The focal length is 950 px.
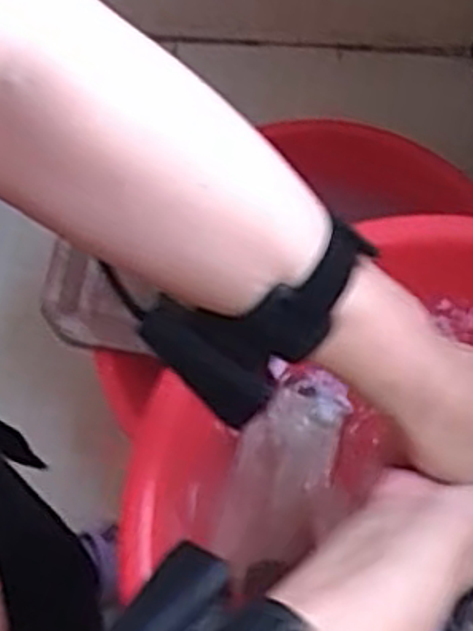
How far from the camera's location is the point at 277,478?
1.873ft

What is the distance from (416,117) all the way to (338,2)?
0.870ft

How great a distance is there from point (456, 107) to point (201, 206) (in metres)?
1.382

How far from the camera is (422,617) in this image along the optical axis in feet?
1.220

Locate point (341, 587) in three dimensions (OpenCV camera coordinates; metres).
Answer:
(0.042, 0.105, 0.381)

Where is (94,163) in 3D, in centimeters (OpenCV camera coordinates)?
(-5.1, -5.6, 34.9)

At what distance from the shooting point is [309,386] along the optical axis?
0.584m

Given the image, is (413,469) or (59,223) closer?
(59,223)

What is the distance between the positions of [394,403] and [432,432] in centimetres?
2.1

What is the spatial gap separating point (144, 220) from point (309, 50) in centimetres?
135.9

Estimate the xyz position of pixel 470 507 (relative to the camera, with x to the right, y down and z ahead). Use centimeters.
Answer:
(10.2, 8.3, 41.1)

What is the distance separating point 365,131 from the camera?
135.4cm

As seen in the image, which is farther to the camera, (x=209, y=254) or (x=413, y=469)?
(x=413, y=469)

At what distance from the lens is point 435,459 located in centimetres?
43.0

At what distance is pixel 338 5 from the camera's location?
1.574 metres

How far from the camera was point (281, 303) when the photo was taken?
0.396 m

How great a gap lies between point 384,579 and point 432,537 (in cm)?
3.0

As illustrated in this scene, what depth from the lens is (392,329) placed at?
0.421 m

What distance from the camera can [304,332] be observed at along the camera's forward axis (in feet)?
1.321

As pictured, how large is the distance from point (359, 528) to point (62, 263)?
0.875 m
